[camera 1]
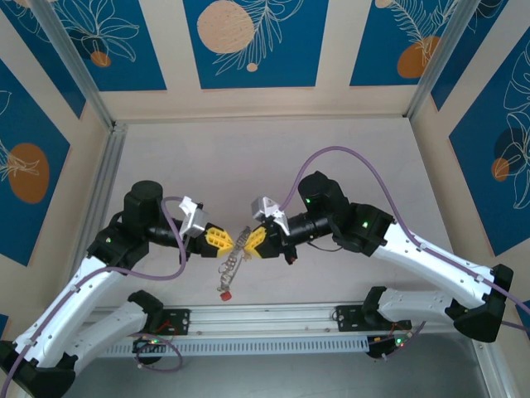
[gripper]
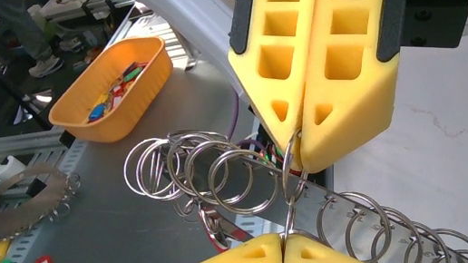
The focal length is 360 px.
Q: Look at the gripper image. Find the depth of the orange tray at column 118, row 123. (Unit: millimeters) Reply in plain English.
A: The range from the camera to the orange tray at column 118, row 123 is 615 millimetres.
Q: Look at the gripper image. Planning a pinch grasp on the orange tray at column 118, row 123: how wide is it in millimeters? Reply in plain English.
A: The width of the orange tray at column 118, row 123 is 245 millimetres.
